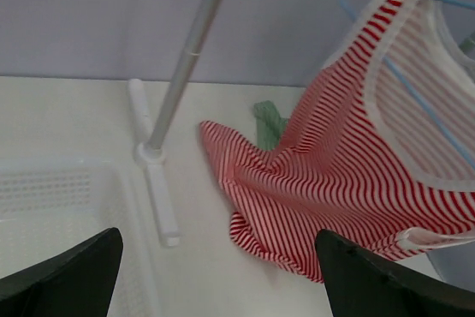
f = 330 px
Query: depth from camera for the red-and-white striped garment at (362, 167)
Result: Approximately 42.5 cm.
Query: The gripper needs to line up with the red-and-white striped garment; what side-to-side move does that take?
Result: Best guess: 17.5 cm right.
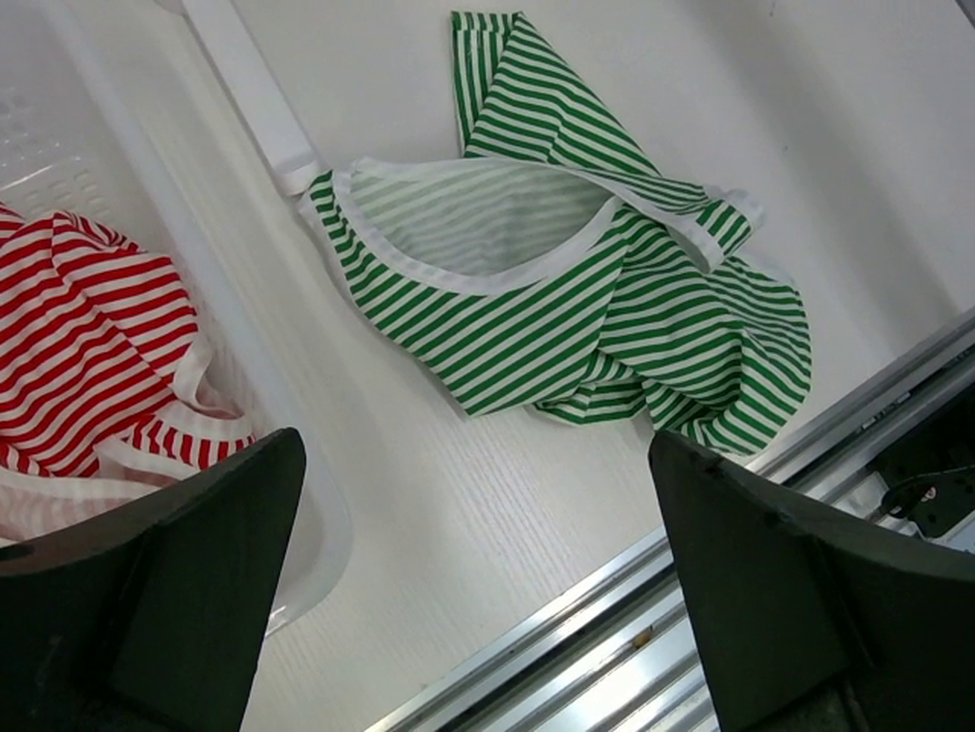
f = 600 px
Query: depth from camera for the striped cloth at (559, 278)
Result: Approximately 35.6 cm.
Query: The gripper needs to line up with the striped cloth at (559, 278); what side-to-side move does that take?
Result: Best guess: 4.2 cm right.
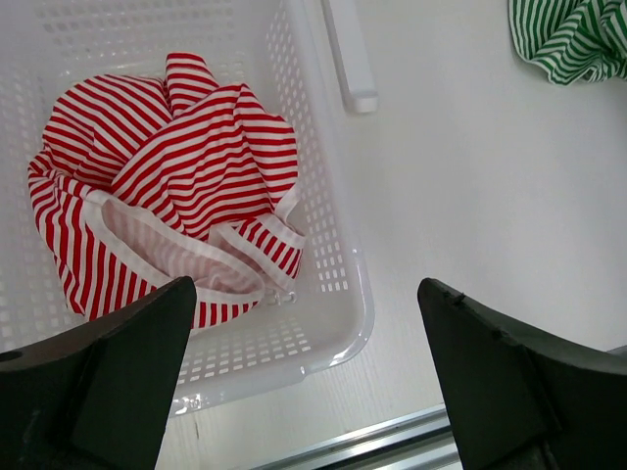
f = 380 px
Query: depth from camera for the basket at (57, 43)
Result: Approximately 33.7 cm.
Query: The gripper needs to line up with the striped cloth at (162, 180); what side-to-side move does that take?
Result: Best guess: 11.9 cm left.
